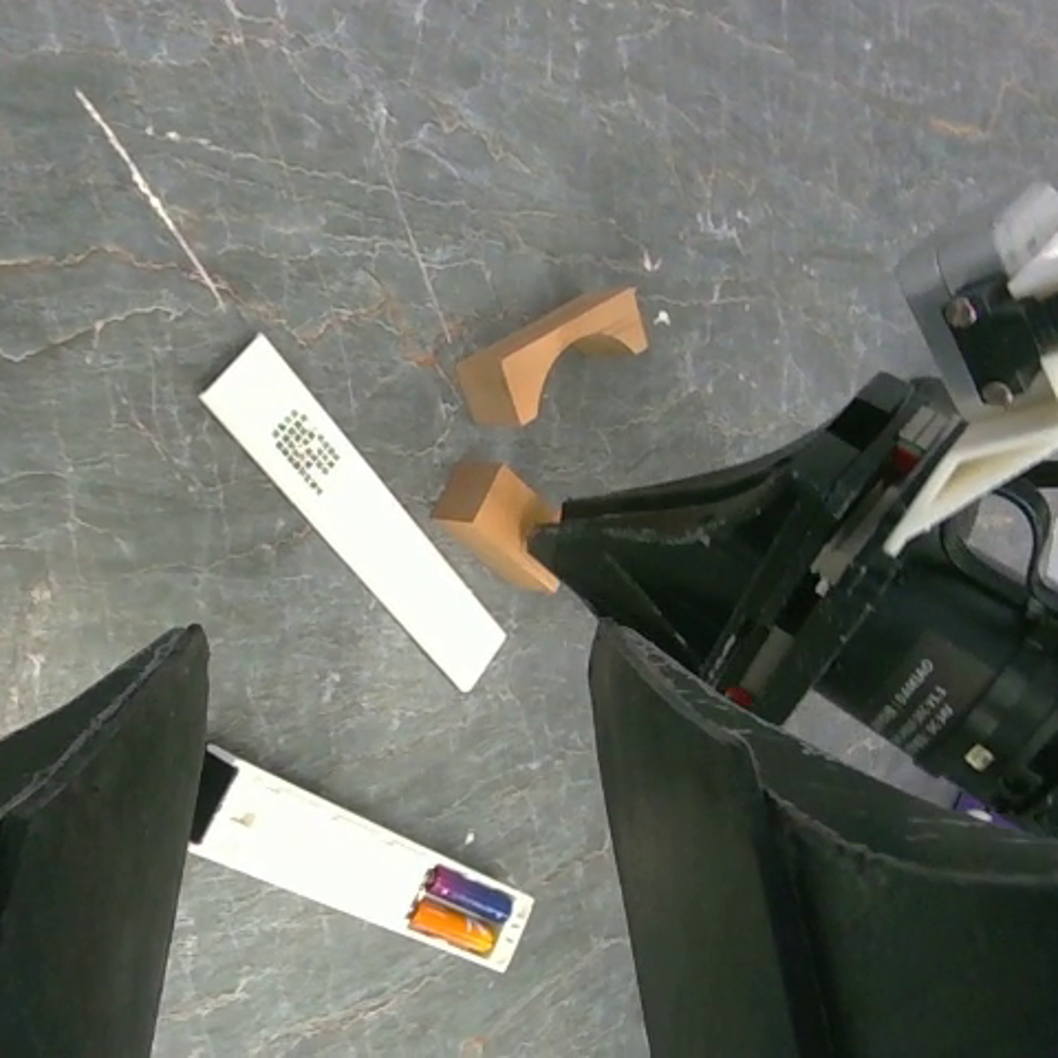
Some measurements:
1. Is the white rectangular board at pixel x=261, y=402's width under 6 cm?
yes
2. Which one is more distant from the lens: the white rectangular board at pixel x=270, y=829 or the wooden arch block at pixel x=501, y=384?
the wooden arch block
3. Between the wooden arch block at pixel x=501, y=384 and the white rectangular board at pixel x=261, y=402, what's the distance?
8.6 cm
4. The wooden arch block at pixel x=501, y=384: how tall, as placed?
2.6 cm
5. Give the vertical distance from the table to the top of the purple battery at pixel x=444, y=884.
2.3 cm
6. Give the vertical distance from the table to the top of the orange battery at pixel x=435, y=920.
2.3 cm
